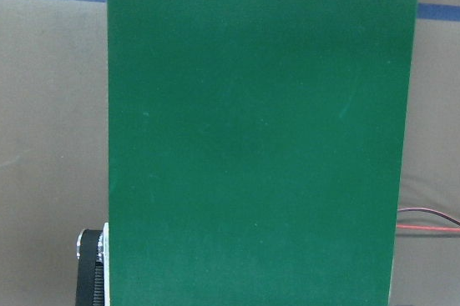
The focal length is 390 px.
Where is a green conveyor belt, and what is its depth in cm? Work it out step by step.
Position in the image: (258, 89)
Opposite edges: (109, 177), (398, 177)
Apparent span = 398 - 109 = 289 px
True span ≈ 14.6 cm
Distance = focal length × true span / apparent span = 390 × 14.6 / 289 = 19.7 cm
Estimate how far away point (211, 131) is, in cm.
19.3
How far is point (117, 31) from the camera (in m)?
0.183
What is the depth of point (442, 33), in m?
0.261
